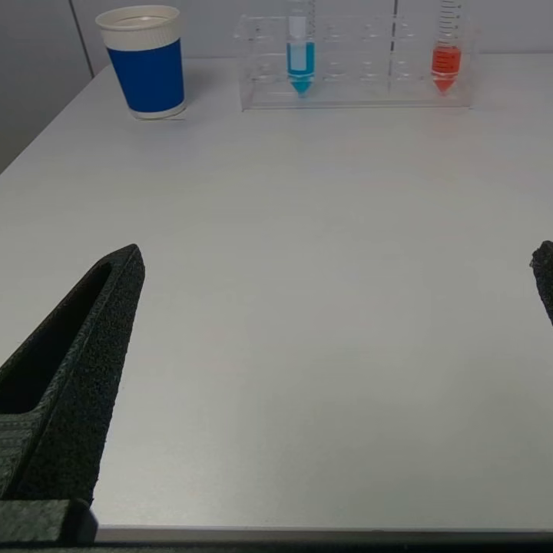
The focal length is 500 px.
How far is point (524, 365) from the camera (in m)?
0.266
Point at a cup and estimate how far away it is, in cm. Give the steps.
Location: (141, 28)
Edges: (113, 64), (182, 60)
Apparent span = √((182 − 113)² + (64 − 60)²) = 69 px
Physical span ≈ 6.5 cm
Depth = focal length × physical span / apparent span = 500 × 6.5 / 69 = 47.1 cm
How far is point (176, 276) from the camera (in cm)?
32.8
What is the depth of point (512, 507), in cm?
21.0
